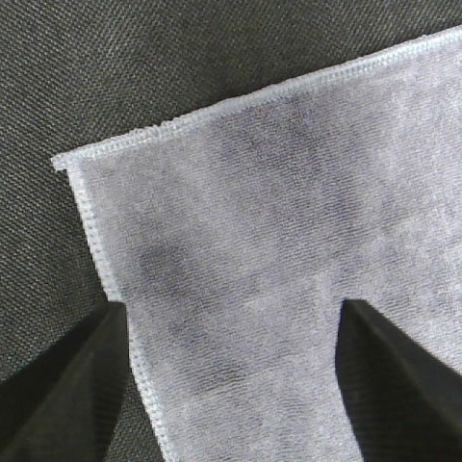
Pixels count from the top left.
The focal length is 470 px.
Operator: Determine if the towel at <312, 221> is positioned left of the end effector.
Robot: no
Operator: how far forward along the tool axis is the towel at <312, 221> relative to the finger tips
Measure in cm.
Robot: 8.1 centimeters
